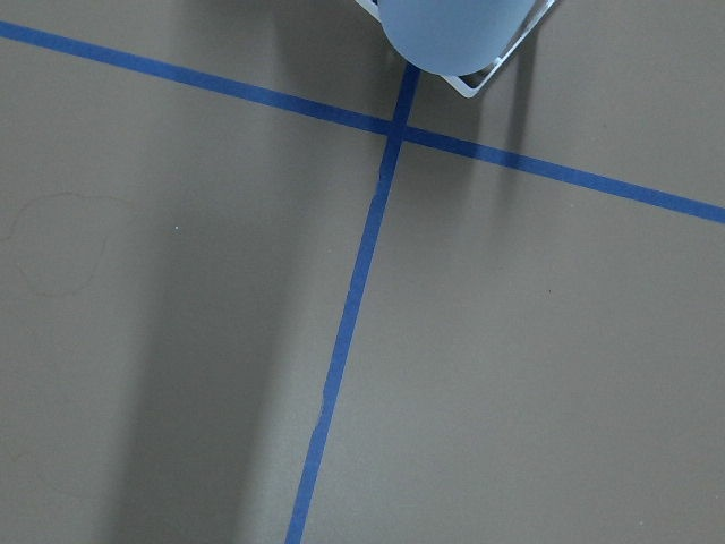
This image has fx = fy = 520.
The distance between the camera and the spot at (403, 393) comes out to 353 mm.
The camera is separated from the spot at (653, 399) by 356 mm.
Seen from the camera, the spot at (607, 252) lies at a depth of 352 mm.
The spot at (215, 496) appears at a camera distance of 353 mm.
The depth of the spot at (124, 215) is 345 mm.
